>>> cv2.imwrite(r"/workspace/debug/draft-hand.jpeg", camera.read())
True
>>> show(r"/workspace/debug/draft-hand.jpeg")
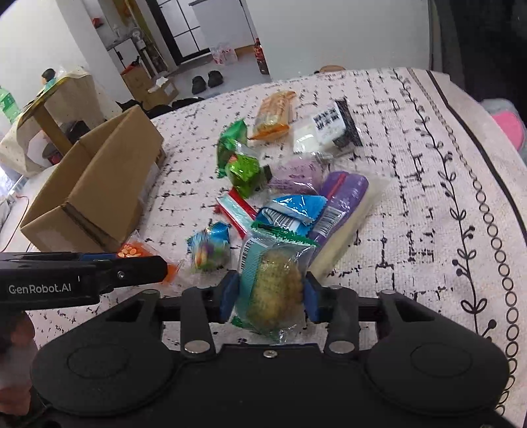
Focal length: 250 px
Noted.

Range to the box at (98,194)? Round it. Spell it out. Eight inches
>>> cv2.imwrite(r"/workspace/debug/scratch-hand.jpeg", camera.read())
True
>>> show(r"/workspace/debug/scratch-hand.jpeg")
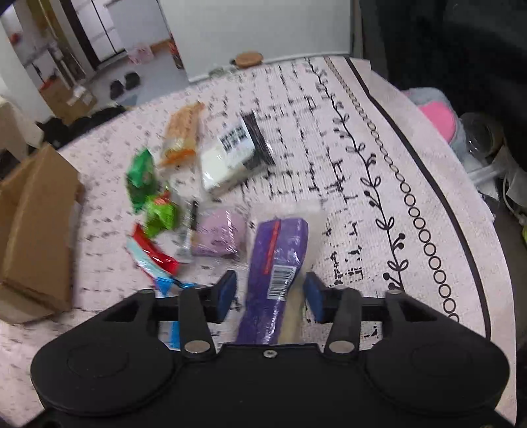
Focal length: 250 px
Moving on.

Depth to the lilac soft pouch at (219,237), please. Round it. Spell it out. Seven inches
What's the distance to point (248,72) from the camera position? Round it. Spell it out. Thirteen inches
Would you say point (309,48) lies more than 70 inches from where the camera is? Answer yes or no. No
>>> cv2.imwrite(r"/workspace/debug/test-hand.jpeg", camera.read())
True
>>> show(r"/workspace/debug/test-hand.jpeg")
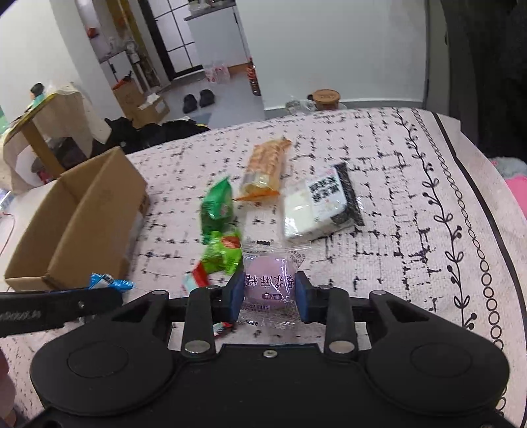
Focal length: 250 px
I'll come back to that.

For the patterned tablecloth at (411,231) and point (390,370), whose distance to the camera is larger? The patterned tablecloth at (411,231)
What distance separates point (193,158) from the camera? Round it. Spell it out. Fourteen inches
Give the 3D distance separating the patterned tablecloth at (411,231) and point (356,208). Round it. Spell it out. Two inches
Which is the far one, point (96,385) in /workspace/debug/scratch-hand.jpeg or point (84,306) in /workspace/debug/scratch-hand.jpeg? Point (84,306) in /workspace/debug/scratch-hand.jpeg
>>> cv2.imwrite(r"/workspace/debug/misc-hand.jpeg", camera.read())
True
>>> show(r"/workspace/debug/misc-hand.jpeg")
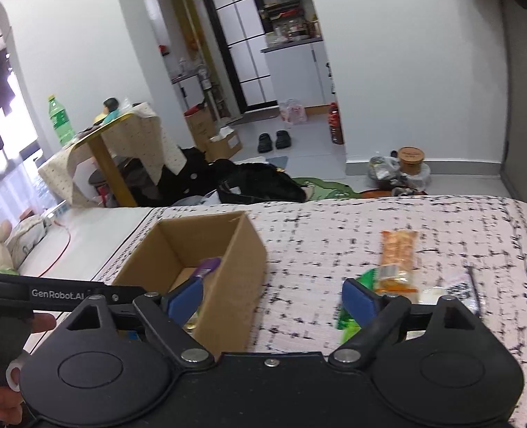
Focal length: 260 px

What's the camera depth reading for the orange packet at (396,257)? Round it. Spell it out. Ten inches
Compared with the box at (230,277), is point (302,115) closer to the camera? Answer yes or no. No
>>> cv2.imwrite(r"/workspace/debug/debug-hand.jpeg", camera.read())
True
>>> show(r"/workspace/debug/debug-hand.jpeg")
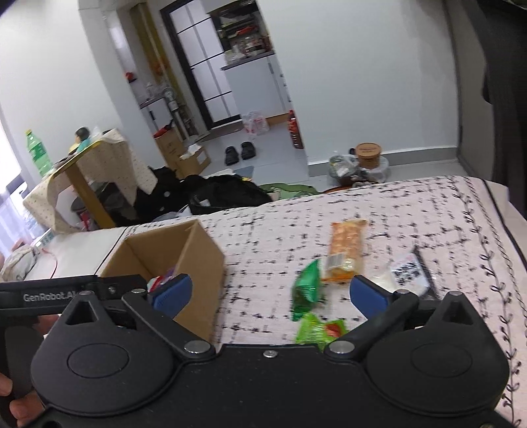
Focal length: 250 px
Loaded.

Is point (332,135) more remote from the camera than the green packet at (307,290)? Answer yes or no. Yes
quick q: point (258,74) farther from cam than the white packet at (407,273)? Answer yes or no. Yes
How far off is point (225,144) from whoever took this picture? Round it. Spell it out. Ninety-four inches
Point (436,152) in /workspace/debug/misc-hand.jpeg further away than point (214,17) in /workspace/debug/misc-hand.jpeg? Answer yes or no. No
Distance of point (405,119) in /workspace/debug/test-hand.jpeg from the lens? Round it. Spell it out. Eleven inches
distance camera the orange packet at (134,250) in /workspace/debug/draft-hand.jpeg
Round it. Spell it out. Six inches
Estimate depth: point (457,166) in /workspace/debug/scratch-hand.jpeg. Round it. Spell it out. Six inches
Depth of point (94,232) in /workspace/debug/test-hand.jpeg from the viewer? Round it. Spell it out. Eight inches
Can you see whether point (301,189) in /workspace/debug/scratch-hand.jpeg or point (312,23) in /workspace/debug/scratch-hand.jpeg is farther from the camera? Point (312,23) in /workspace/debug/scratch-hand.jpeg
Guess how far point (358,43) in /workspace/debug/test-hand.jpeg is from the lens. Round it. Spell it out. Thirty-six inches
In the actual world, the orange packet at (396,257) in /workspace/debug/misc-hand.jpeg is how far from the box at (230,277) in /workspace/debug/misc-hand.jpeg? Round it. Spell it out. Seven inches
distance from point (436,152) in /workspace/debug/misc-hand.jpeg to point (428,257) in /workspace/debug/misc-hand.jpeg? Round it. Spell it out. Forty-four inches
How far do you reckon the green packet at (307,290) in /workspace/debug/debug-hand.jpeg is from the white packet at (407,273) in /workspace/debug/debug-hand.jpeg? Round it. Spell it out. Four inches
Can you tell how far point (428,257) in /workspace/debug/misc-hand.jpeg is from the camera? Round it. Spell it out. Ten inches
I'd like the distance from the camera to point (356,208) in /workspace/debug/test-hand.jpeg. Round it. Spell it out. Seven inches
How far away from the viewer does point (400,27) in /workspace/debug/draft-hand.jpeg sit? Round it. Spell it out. Thirty-two inches
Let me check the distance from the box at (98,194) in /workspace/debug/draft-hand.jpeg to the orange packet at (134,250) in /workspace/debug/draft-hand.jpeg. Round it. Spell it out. Four inches
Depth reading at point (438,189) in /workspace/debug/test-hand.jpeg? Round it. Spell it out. Eight inches
